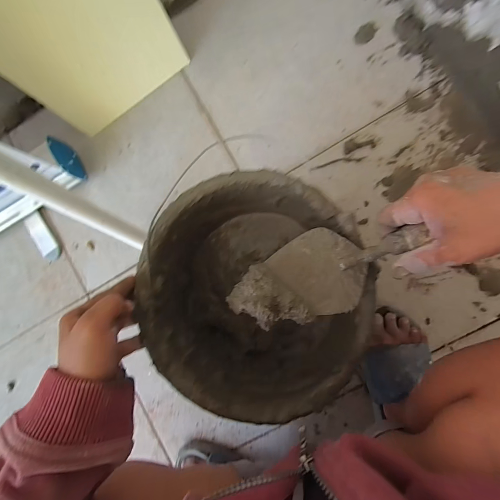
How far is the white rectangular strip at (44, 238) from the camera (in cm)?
57.8
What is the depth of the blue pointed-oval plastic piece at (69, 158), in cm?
53.1
